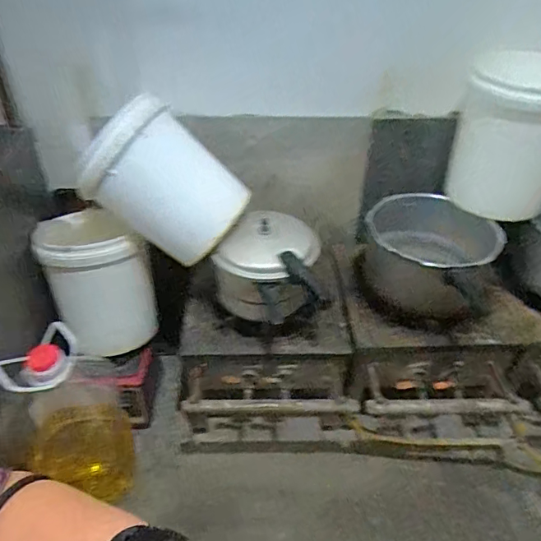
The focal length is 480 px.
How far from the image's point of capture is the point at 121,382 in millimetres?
1383

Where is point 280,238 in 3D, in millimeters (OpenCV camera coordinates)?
(27, -83, 1249)

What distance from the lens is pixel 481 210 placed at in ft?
4.920

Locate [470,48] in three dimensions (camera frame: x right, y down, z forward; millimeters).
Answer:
(600, -667, 1429)

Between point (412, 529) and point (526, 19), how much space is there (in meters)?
1.474

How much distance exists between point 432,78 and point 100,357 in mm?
1328

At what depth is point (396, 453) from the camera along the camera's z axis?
145.4 centimetres

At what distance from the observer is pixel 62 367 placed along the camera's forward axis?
3.449ft

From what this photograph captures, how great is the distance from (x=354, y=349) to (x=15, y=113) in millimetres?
1063

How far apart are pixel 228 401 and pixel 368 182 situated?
83.4 cm

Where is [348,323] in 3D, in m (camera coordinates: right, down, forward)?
(0.210, 0.143, 1.288)

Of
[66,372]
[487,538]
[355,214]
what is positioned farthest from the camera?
[355,214]

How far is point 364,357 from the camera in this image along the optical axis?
1281mm

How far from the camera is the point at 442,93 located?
1.564m

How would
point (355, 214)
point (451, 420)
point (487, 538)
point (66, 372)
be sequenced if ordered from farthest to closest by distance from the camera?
point (355, 214) > point (451, 420) > point (487, 538) > point (66, 372)

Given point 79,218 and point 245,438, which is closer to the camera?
point 79,218

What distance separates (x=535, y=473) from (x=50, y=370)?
135.3cm

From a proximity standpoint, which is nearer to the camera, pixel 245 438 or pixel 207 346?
pixel 207 346

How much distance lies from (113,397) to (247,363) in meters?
0.430

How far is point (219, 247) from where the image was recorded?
1.209 meters

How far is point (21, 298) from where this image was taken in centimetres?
126.0

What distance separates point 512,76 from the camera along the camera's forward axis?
1239 millimetres

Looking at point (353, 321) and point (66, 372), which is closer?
point (66, 372)
